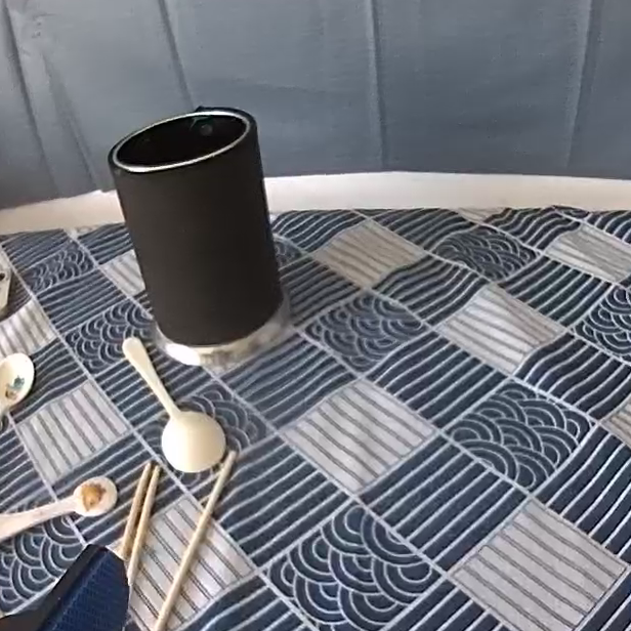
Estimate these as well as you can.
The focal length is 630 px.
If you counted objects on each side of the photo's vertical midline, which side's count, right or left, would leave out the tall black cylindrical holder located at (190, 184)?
Right
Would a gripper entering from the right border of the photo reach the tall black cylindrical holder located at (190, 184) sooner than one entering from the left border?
No
